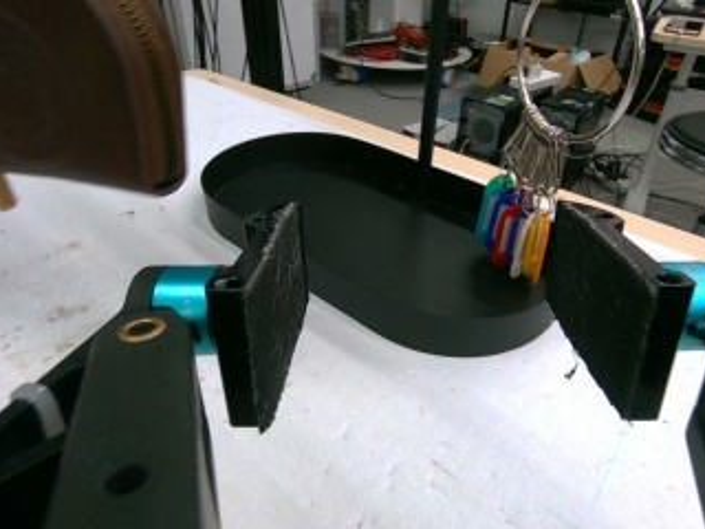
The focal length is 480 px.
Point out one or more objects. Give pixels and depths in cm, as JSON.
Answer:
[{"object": "pouch", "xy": [56, 93], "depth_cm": 18.1}, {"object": "tray", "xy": [364, 254], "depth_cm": 34.1}]

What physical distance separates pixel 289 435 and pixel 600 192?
188.9 cm

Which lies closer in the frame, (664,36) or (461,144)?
(664,36)

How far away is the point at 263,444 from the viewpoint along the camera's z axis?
22.2cm

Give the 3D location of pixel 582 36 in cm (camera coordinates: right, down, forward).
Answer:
(141.5, -140.2, 282.4)

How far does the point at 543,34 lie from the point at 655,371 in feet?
11.39

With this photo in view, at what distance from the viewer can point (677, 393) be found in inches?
9.41

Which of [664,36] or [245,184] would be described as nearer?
[245,184]

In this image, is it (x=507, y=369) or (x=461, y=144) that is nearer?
(x=507, y=369)

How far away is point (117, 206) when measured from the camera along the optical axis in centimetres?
39.8

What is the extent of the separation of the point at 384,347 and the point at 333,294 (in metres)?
0.05

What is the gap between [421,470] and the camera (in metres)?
0.21

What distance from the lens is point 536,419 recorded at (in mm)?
228

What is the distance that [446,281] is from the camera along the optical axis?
31.5 cm

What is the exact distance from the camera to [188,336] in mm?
73

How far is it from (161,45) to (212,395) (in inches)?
6.28

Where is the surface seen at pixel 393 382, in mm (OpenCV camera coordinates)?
(22, 62, 249)

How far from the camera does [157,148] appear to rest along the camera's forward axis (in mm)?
184
